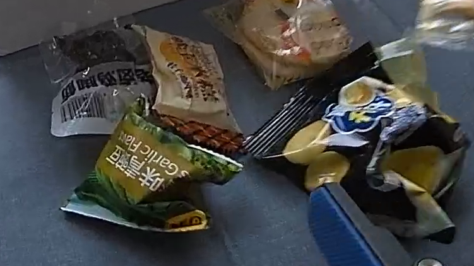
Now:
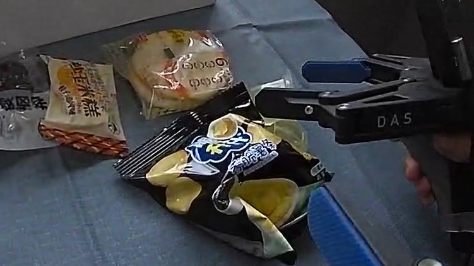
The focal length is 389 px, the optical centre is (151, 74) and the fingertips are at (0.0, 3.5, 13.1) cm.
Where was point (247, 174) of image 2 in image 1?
[398, 142]
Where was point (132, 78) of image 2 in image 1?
[245, 44]
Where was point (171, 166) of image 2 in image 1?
[312, 140]
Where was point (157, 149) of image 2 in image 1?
[288, 122]
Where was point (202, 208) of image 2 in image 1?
[351, 187]
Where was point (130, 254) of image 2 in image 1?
[271, 247]
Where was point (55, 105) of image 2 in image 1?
[165, 82]
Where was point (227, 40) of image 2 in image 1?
[333, 1]
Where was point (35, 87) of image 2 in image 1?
[137, 58]
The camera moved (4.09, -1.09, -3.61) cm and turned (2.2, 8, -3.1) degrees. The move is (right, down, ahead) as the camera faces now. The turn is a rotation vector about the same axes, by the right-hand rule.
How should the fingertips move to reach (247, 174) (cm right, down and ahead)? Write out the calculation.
Match in image 1: (398, 142)
Lens distortion: too large to triangulate
Depth by eye ~ 21.0 cm
Right of the camera ~ 5.4 cm
Down from the camera ~ 5.6 cm
Offset = (right, down, depth) - fingertips = (5.4, 5.6, 21.0) - (0.0, 3.5, 13.1) = (5.4, 2.1, 7.9) cm
Between the fingers? no
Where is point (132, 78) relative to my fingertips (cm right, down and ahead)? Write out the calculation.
Match in image 1: (245, 44)
Lens distortion: small
Corrected for the turn = (245, 44) rotated by (-2.2, -8, 3.1) degrees = (190, 63)
Shift in x = 190 - 132 = 58 px
Pixels from centre = 190 - 151 = 39 px
Depth = (focal length * move right - pixels from centre * move ahead) / shift = (389 * 4.09 - 39 * (-3.61)) / 58 = (1591.01 - (-140.79)) / 58 = 1731.8 / 58 = 29.9 cm
Right of the camera = (x - centre x) * depth / focal length = (132 - 151) * 29.9 / 389 = -1.5 cm
Down from the camera = (y - centre y) * depth / focal length = (78 - 74) * 29.9 / 389 = 0.3 cm
Offset = (right, down, depth) - fingertips = (-1.5, 0.3, 29.9) - (0.0, 3.5, 13.1) = (-1.5, -3.2, 16.8) cm
Between the fingers? no
